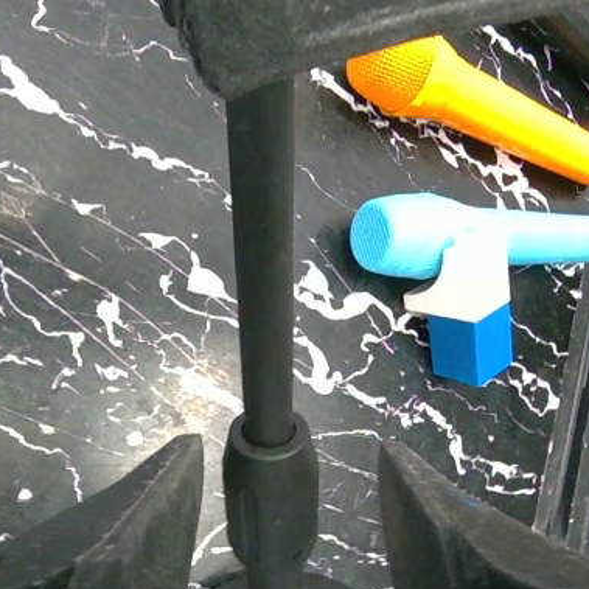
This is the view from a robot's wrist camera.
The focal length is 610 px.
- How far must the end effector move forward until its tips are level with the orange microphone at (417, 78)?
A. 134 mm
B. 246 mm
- B
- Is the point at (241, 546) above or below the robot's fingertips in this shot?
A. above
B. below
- B
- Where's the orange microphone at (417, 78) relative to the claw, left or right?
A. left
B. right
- B
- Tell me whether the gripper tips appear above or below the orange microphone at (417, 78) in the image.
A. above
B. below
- B
